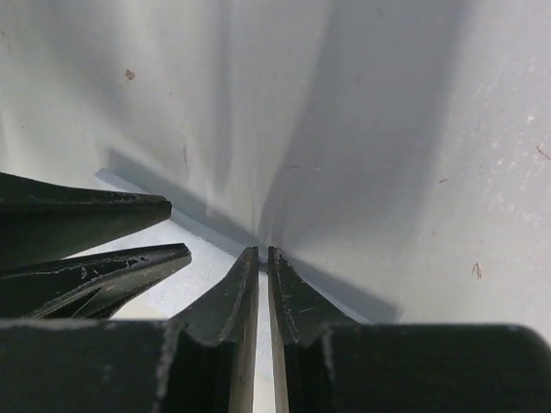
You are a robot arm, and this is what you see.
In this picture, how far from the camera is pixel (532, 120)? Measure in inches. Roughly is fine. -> Roughly 4 inches.
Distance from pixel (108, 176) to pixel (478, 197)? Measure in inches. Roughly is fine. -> Roughly 6 inches.
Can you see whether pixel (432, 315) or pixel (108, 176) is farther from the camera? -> Pixel (108, 176).
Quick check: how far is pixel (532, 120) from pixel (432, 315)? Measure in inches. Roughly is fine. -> Roughly 3 inches.
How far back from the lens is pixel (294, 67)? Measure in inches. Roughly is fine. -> Roughly 5 inches.
